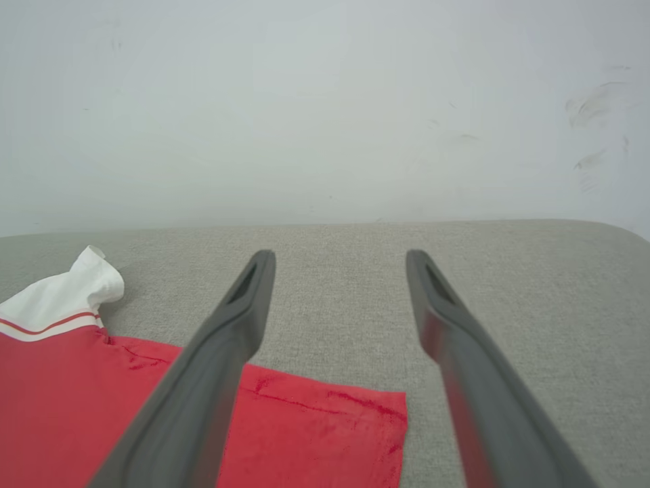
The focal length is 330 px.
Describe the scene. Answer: A red piece of fabric with a white section at its left end lies on a grey textured surface. Behind the surface is a pale wall with a few scuff marks on the right. Two dark gripper fingers reach in from the bottom of the view.
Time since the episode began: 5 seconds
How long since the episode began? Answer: It has been 5 seconds since the episode began.
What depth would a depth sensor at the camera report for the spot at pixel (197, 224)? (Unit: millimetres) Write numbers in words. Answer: six hundred ninety-seven millimetres
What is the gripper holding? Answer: The gripper does not appear to be holding anything, as its fingers are open and apart.
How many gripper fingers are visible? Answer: Two gripper fingers are visible.
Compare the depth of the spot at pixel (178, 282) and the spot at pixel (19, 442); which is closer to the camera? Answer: the spot at pixel (19, 442)
